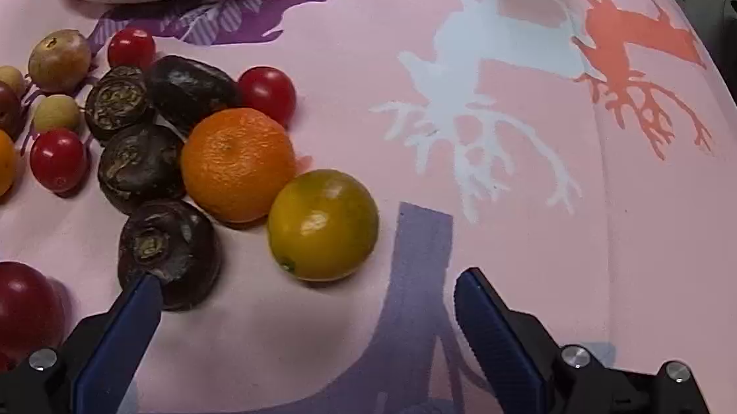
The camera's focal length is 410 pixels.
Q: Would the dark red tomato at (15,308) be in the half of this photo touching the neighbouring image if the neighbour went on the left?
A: yes
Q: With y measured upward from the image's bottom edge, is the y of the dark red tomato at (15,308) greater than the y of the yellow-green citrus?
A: no
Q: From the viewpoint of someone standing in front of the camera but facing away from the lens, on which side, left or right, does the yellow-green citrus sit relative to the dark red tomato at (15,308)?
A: right
